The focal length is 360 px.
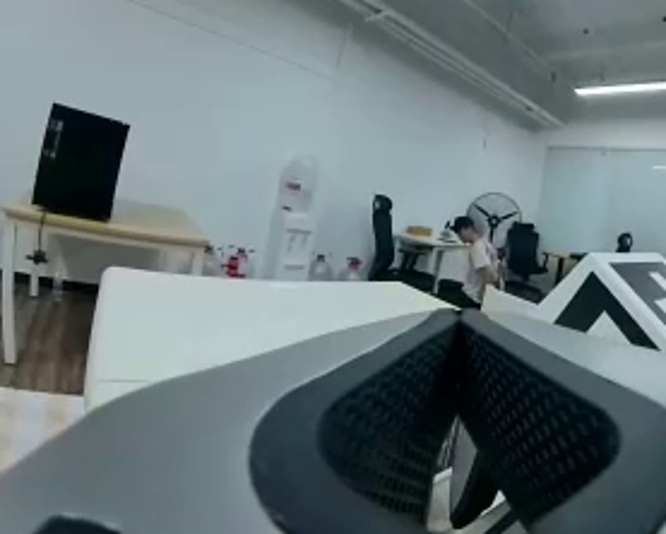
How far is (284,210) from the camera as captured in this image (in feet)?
10.31

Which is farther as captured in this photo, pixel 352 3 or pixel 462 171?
pixel 462 171

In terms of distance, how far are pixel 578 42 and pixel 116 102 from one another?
199.92 inches

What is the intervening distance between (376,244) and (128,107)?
233.2 cm

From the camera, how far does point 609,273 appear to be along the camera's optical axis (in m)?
0.13

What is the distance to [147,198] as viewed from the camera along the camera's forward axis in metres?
2.78

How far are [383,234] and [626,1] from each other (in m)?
3.66

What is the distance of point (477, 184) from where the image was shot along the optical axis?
432.5cm

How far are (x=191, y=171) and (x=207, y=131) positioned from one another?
34.1 centimetres

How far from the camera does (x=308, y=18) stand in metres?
2.80

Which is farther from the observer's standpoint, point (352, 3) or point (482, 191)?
point (482, 191)

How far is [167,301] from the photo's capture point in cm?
37.9

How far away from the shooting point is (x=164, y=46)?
2449 millimetres

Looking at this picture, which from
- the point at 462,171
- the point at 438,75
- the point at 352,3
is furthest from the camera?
the point at 462,171

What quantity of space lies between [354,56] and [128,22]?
1976mm

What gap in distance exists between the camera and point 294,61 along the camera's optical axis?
2890mm

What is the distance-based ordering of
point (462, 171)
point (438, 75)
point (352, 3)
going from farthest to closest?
point (462, 171) > point (438, 75) > point (352, 3)

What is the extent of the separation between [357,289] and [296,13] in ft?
10.26

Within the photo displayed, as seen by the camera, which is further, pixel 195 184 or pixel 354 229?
pixel 354 229

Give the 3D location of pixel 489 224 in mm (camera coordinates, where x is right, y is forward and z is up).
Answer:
(1999, 4478, 468)

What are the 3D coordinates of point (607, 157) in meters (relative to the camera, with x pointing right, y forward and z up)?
(3.717, 3.908, 1.282)

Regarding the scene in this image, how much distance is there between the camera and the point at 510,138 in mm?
4437

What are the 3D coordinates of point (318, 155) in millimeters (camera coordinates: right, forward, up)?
(-158, 3265, 986)
